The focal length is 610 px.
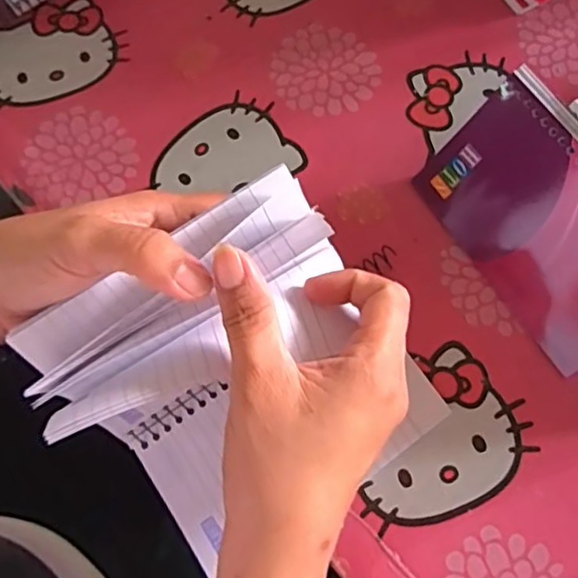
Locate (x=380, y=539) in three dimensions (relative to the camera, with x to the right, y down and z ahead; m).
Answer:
(0.043, 0.112, 0.286)

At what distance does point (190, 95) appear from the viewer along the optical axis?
1.205 ft

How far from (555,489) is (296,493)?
0.136 metres

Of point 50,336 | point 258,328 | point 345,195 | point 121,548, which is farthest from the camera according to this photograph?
point 121,548

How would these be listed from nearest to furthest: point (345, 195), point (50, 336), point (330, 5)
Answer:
1. point (50, 336)
2. point (345, 195)
3. point (330, 5)

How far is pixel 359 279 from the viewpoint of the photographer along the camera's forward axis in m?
0.261

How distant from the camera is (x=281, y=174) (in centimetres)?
26.0

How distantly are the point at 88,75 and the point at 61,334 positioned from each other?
19.1cm

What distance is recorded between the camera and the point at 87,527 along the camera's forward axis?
554 mm

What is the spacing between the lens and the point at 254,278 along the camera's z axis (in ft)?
0.779

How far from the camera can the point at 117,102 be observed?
373mm

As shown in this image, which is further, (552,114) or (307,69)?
(307,69)

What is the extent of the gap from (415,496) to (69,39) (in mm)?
336

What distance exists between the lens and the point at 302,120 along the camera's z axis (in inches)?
13.92

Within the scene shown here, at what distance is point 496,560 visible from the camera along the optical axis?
276 millimetres

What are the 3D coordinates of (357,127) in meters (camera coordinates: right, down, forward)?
(0.040, -0.094, 0.345)

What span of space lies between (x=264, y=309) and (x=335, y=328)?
47 mm

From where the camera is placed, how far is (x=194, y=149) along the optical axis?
0.357 m

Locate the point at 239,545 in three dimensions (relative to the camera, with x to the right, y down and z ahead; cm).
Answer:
(-1.6, 8.7, 22.5)

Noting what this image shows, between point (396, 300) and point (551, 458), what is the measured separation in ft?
0.372

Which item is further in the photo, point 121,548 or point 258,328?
point 121,548

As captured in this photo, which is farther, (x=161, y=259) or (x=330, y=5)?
(x=330, y=5)

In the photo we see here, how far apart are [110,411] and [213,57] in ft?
0.750
